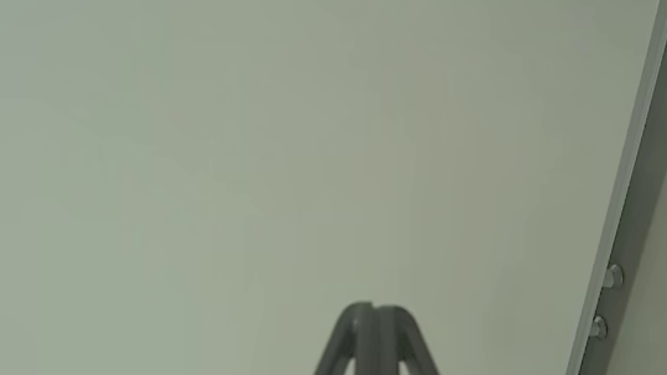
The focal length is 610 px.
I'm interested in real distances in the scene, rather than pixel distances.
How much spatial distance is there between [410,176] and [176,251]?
295 millimetres

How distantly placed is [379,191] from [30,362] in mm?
502

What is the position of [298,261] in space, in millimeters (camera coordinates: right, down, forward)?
(-43, 93, 757)

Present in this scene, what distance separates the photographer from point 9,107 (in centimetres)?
66.4

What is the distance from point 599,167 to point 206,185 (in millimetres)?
466

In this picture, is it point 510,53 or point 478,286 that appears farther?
point 478,286

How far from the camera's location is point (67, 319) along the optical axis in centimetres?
75.9

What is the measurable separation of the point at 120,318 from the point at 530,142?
0.55 metres

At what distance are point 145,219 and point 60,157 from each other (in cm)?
11.2

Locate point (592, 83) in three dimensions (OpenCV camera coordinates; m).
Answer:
(0.288, -0.115, 0.688)

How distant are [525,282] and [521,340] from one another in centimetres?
9.8

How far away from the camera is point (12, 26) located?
63.8 centimetres

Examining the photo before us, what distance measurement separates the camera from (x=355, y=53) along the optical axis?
0.67 metres

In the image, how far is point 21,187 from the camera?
0.69 meters

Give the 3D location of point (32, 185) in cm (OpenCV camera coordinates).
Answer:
(-33.5, -0.1, 69.6)

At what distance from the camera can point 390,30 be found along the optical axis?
2.165ft

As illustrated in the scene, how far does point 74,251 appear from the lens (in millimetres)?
727

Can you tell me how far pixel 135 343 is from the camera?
78.3 cm

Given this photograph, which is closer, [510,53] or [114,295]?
[510,53]

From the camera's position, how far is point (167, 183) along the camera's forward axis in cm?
70.8
